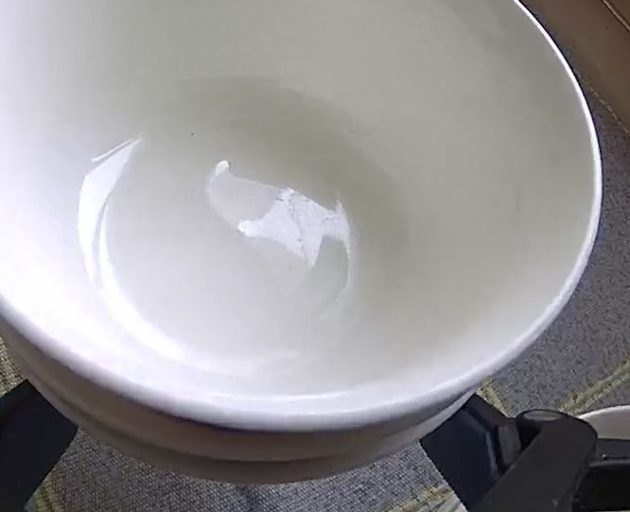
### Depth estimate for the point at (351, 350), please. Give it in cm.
12.0

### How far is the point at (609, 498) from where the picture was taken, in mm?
91

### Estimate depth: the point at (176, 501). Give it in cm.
21.0

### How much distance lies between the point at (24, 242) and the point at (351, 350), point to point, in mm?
57

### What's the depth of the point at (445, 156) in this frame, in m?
0.130

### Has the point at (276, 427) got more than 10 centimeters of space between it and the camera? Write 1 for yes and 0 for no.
0

